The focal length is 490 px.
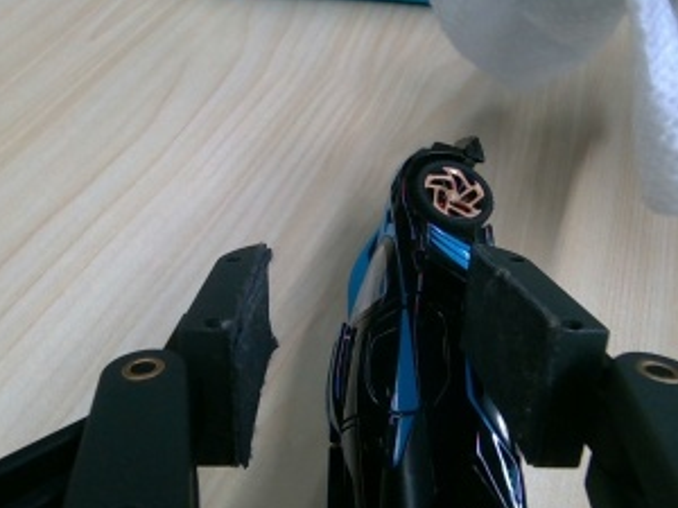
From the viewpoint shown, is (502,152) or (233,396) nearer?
(233,396)

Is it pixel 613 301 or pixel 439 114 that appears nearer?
pixel 613 301

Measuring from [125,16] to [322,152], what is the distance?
13.1cm

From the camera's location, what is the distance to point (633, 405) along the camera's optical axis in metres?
0.061

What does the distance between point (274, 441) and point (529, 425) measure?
0.100 meters

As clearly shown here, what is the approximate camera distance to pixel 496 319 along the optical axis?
0.274ft

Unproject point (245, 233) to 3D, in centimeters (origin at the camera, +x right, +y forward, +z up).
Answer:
(-3.7, 19.1, 0.8)

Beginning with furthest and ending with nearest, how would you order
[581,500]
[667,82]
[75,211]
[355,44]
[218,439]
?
1. [355,44]
2. [75,211]
3. [581,500]
4. [667,82]
5. [218,439]

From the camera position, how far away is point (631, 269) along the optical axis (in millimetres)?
208

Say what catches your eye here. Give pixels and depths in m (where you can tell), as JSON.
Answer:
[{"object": "copper-spoked wheel", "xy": [455, 195]}, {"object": "toy car", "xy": [423, 353], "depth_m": 0.097}]

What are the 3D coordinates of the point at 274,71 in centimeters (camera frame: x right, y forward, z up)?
(-3.2, 24.1, 9.0)

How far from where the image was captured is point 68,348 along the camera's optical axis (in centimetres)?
16.0

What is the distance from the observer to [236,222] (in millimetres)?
193

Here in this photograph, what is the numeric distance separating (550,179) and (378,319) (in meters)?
0.160

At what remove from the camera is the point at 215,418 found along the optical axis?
0.070 m

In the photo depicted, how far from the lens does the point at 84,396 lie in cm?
15.4

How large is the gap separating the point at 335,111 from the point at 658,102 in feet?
0.437

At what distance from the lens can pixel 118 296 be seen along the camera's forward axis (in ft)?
0.562
